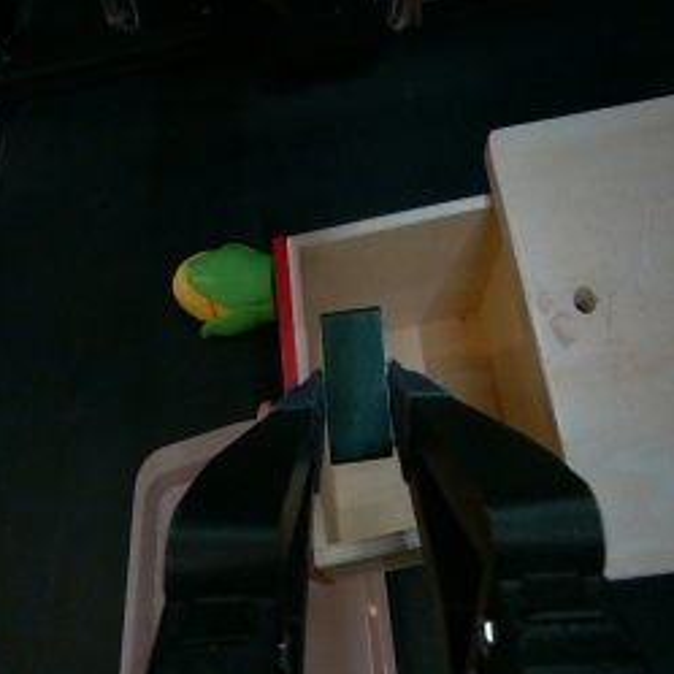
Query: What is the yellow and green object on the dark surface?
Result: It looks like a toy ear of corn with green husks.
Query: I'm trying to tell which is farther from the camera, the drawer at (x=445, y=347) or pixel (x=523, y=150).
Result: The drawer at (x=445, y=347)
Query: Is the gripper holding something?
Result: Yes, it is holding a dark green rectangular block between its fingers.
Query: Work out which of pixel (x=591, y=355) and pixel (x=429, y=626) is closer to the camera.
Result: Pixel (x=591, y=355)
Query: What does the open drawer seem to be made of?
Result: It seems to be made of light-coloured wood, with a red front.
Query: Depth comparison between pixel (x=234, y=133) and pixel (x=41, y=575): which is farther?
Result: Pixel (x=234, y=133)
